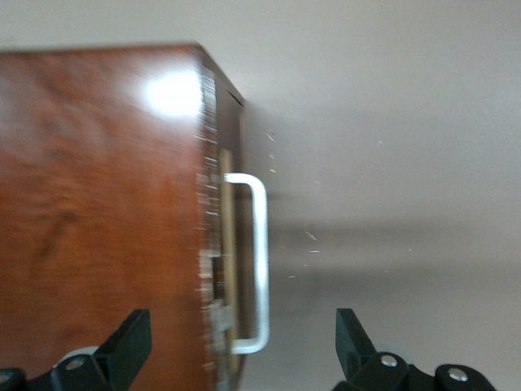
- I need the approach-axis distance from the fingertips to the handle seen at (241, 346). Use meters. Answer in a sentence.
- In the gripper's forward direction, the gap from the tips to the handle seen at (241, 346) measures 0.144 meters.
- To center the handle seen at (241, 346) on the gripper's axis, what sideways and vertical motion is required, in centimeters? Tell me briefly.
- Move 1.2 centimeters left and 9.9 centimeters down.
